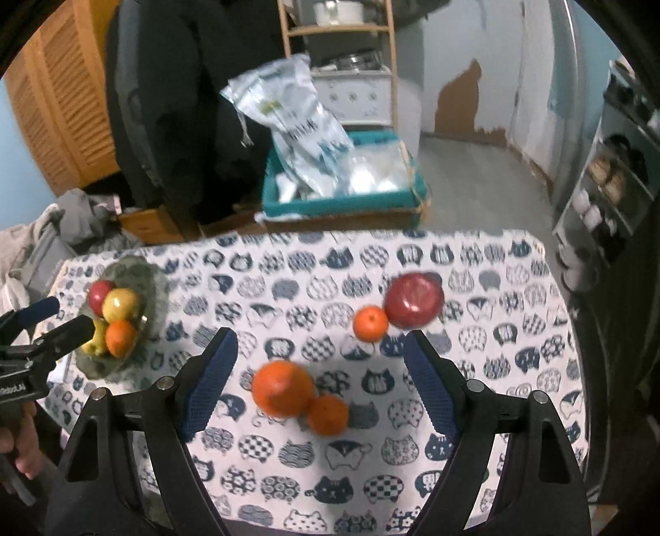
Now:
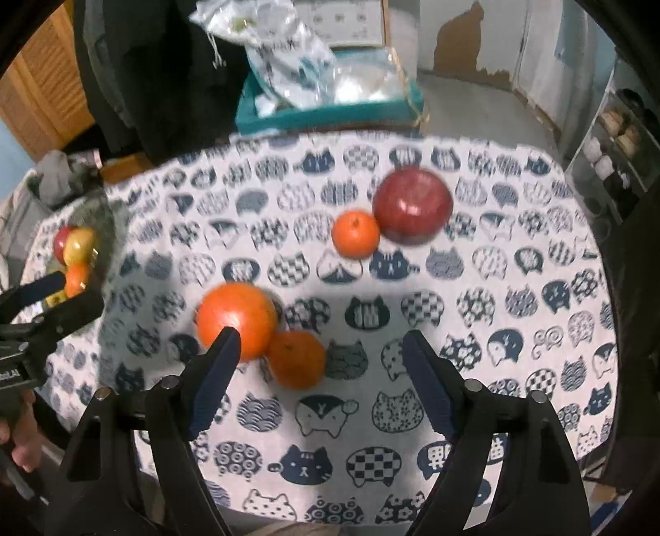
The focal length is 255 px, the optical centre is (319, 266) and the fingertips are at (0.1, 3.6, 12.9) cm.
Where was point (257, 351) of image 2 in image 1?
[294, 408]
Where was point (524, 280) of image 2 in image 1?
[500, 350]
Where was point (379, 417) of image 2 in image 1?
[387, 454]
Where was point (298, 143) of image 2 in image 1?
[323, 239]
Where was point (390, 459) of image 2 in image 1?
[395, 483]
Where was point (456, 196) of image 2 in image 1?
[448, 287]
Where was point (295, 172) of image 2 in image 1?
[321, 266]
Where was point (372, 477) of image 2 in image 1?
[382, 496]
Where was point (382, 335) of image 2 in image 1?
[388, 397]
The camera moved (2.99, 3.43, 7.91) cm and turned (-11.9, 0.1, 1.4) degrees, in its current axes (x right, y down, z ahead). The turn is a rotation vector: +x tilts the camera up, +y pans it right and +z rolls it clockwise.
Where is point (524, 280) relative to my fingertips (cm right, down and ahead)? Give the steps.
In image 1: (500, 350)
Lens distortion: large, but it mostly cancels out here
Without the rotation = (500, 350) rotated by (11.9, -0.1, -1.4) degrees = (493, 290)
Disparity in x = 493 - 524 = -31 px
Pixels from centre = 493 - 319 = 174 px
Depth = (focal length * move right - pixels from centre * move ahead) / disparity = (255 * 2.99 - 174 * 7.91) / (-31) = (762.45 - 1376.34) / (-31) = -613.89 / (-31) = 19.8 cm
Right of the camera ≈ 21.0 cm
Down from the camera ≈ 1.5 cm
Offset = (right, down, depth) - fingertips = (21.0, 1.5, 19.8) - (0.1, 3.6, 12.9) = (20.9, -2.1, 6.9) cm
Would the fingertips close on that exact spot? no
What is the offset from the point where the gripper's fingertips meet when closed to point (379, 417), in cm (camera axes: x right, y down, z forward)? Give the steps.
In image 1: (387, 454)
Lens distortion: too large to triangulate
Depth ≈ 17.1 cm
Right of the camera ≈ 4.7 cm
Down from the camera ≈ 11.8 cm
Offset = (right, down, depth) - fingertips = (4.7, 11.8, 17.1) - (0.1, 3.6, 12.9) = (4.6, 8.2, 4.2) cm
Would the fingertips close on that exact spot? no
